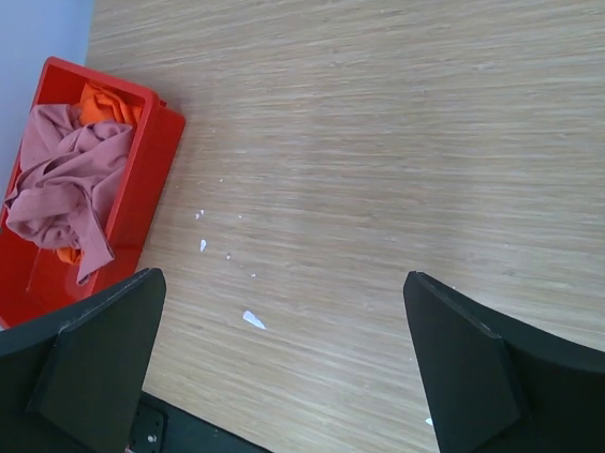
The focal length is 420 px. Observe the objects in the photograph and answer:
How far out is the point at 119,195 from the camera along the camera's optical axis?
53.3cm

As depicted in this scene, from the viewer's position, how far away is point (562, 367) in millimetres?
66

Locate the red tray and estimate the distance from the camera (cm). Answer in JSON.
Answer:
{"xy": [156, 149], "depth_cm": 56.0}

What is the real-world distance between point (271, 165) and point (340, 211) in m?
0.111

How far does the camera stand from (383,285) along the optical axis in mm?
433

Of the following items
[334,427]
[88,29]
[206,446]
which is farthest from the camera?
[88,29]

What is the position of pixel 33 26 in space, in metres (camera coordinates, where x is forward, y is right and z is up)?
(0.729, -0.480, 0.359)

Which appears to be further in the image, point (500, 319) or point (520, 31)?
point (520, 31)

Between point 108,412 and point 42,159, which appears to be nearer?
point 108,412

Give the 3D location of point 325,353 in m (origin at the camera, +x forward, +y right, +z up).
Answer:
(0.458, 0.025, -0.139)

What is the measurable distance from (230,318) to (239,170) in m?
0.189

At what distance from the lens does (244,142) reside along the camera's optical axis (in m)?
0.540

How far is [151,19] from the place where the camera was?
2.150 ft

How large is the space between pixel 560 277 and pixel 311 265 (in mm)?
238

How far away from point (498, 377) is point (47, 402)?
8.8 centimetres

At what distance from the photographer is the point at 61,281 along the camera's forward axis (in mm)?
710

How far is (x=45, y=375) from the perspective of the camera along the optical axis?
78 mm

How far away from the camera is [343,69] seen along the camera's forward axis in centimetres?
47.7
